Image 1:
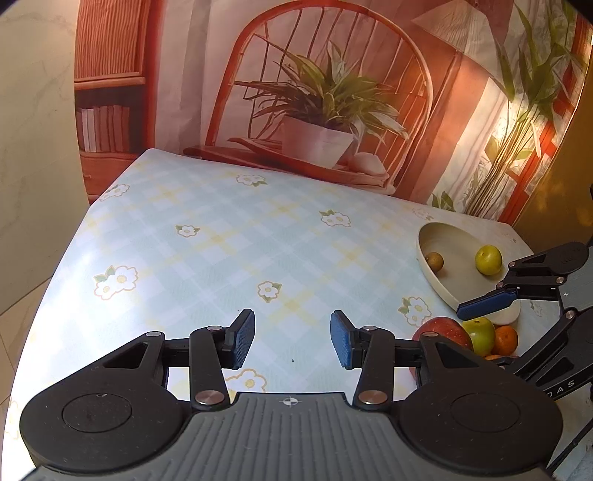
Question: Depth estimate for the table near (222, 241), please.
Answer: Around 291 mm

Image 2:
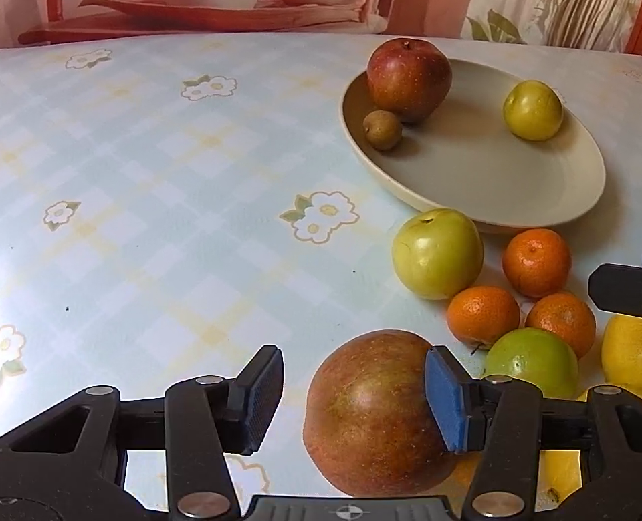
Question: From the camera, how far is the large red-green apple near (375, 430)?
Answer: Around 142 mm

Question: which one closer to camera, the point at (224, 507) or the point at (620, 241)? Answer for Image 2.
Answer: The point at (224, 507)

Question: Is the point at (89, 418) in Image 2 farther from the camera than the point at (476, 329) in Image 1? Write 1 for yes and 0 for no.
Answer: 0

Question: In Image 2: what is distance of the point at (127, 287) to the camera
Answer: Around 254 mm

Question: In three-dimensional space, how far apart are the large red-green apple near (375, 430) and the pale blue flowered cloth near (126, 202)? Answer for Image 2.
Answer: Around 220 mm

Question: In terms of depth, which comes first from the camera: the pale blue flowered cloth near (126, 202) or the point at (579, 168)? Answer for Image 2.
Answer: The pale blue flowered cloth near (126, 202)

